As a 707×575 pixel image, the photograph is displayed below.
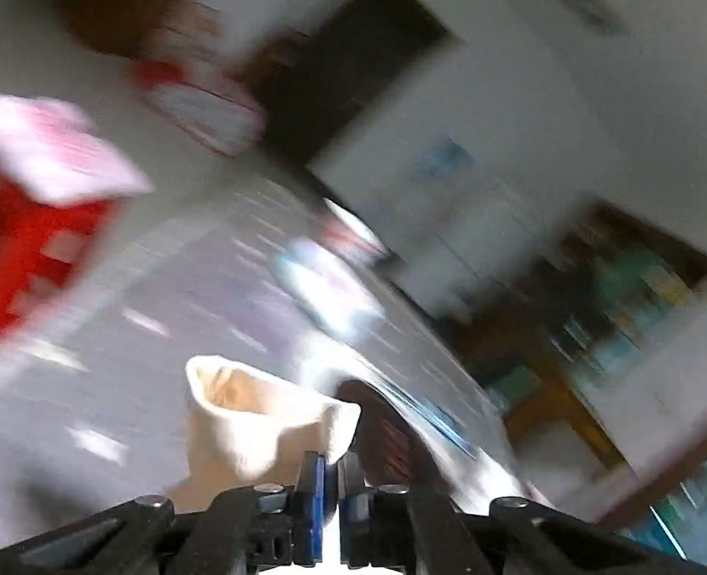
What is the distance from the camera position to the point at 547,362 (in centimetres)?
250.7

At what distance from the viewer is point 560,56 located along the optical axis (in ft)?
14.282

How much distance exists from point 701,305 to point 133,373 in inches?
133.79

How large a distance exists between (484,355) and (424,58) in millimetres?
2903

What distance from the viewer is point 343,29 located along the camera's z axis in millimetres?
4385

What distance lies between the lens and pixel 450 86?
181.41 inches

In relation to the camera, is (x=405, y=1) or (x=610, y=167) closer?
(x=405, y=1)

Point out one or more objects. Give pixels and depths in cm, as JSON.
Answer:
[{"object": "sleeve cuff", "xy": [266, 430], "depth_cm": 15.4}]

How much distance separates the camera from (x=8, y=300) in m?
0.827

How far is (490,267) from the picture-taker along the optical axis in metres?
4.811

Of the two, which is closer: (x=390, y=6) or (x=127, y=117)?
(x=127, y=117)

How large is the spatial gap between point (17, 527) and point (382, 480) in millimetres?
387

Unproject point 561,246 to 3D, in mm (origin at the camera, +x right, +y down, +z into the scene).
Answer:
(1989, -412, 4878)

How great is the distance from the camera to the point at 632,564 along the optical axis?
2.73 inches

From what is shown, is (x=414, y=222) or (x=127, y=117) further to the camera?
(x=414, y=222)

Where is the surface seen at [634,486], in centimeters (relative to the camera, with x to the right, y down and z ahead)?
(146.2, 98.7, 235.7)

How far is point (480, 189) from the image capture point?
4.575 metres

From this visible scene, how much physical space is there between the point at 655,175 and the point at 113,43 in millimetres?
4543
